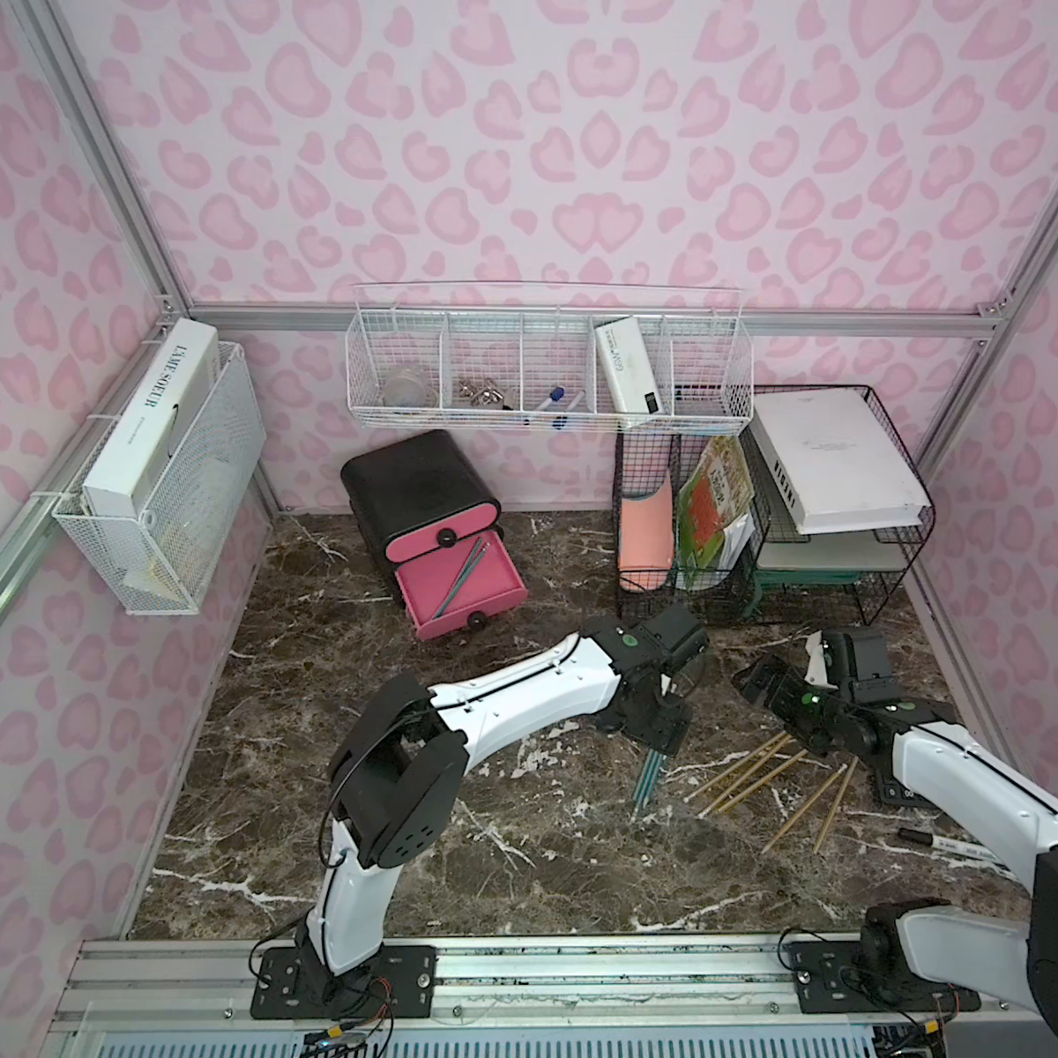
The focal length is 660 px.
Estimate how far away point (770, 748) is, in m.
0.928
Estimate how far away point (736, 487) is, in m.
0.984
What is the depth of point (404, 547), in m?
0.964
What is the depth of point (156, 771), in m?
0.932
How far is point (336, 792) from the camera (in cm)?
53.0
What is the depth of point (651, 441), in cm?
115.5
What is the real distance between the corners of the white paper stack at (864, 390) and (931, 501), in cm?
24.8
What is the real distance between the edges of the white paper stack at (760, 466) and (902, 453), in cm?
20.0
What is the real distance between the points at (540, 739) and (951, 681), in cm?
64.3
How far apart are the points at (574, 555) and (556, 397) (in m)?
0.285
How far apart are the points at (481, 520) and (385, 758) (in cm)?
52.7
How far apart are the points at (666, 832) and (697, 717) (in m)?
0.176
